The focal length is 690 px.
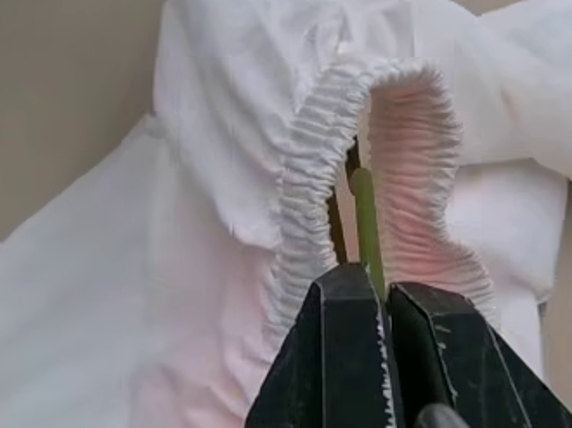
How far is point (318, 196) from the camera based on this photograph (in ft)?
0.393

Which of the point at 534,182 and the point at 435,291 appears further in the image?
the point at 534,182

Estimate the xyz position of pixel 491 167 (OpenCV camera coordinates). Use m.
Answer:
(0.080, -0.018, 0.263)

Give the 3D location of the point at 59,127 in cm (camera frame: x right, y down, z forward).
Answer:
(-9.9, -3.8, 31.0)

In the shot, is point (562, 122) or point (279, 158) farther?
point (562, 122)

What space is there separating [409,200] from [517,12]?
194 millimetres

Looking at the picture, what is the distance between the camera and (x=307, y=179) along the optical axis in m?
0.121

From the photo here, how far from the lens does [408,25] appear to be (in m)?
0.148

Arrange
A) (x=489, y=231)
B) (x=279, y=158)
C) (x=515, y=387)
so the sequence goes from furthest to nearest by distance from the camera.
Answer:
(x=489, y=231) > (x=279, y=158) > (x=515, y=387)

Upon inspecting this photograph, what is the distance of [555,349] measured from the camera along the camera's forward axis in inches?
10.53

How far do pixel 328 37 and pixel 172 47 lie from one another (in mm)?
51

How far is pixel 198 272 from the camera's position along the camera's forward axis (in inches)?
8.88

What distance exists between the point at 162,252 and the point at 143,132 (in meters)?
0.088

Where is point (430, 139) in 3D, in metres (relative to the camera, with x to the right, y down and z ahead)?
(0.028, -0.014, 0.130)

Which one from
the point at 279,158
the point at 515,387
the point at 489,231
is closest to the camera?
the point at 515,387

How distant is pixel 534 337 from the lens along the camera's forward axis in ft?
0.810

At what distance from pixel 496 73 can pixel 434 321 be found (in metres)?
0.198

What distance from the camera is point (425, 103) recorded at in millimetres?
128

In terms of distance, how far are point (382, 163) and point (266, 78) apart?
28 millimetres

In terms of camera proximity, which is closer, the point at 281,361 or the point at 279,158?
the point at 281,361

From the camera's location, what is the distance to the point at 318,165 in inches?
4.80

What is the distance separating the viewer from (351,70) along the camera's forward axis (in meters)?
0.129
